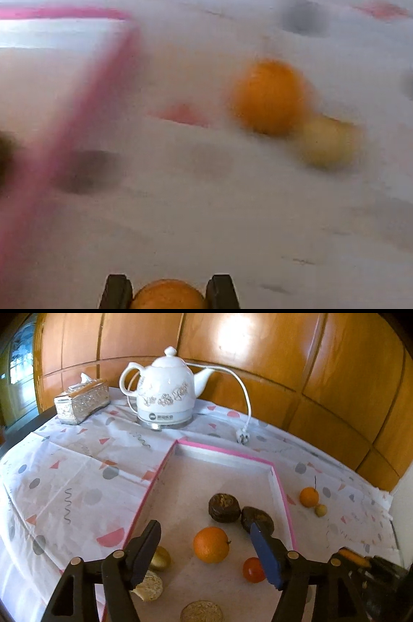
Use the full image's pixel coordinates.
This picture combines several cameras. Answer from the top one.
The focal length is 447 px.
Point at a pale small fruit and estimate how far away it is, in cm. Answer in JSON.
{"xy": [326, 140], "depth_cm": 20.2}
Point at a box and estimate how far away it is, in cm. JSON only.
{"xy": [48, 171], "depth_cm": 19.5}
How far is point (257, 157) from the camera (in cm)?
21.8
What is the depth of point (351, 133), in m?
0.21
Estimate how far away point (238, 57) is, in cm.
27.2
